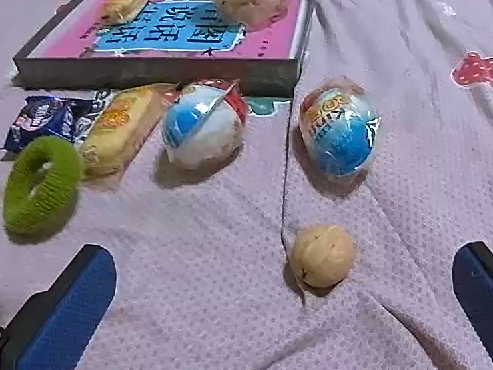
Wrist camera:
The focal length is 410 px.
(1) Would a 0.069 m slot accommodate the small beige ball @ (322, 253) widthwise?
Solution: yes
